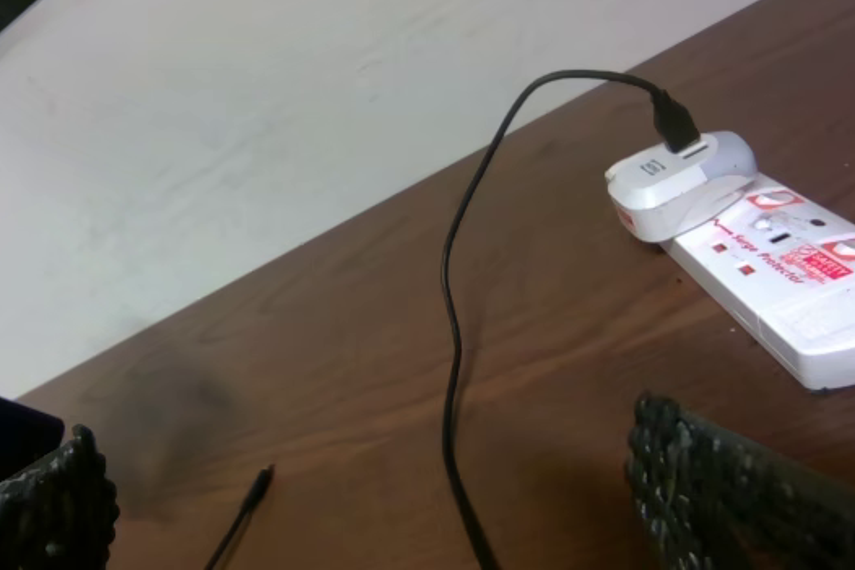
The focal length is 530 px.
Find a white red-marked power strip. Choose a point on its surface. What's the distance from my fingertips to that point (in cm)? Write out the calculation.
Where the fingertips would meet: pixel (350, 469), depth: about 9.5 cm
White red-marked power strip: pixel (776, 255), depth: about 24.6 cm
Ahead = object depth - fingertip depth = 24.6 - 9.5 = 15.1 cm
Right of the fingertips: about 20.1 cm
Down from the fingertips: about -4.4 cm
Distance = sqrt(ahead^2 + right^2 + down^2) = sqrt(15.1^2 + 20.1^2 + (-4.4)^2) = 25.5 cm
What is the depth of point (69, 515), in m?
0.083
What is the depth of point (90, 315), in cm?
73.1
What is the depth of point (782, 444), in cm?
20.9
